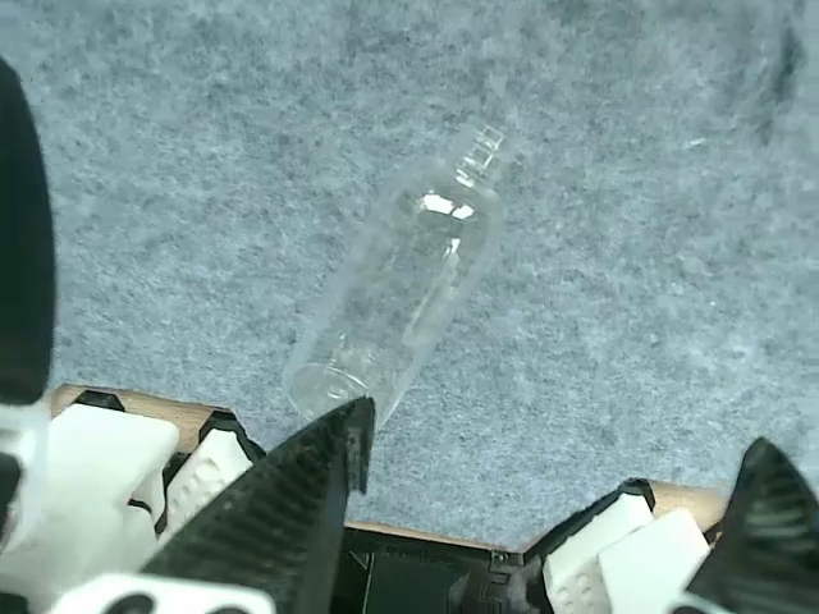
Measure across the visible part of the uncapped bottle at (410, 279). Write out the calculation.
True span ≈ 4.5 cm
Opposite edges: (353, 246), (457, 306)
Span in the image = √((457 - 353)² + (306 - 246)²) = 120 px
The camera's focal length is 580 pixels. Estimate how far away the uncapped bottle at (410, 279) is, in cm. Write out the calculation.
Depth = focal length × true span / span in the image = 580 × 4.5 / 120 = 21.8 cm
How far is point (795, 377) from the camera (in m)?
0.218
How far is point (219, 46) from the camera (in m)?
0.192
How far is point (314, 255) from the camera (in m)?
0.214
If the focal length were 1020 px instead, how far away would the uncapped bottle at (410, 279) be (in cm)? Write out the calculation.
Depth = focal length × true span / span in the image = 1020 × 4.5 / 120 = 38.2 cm
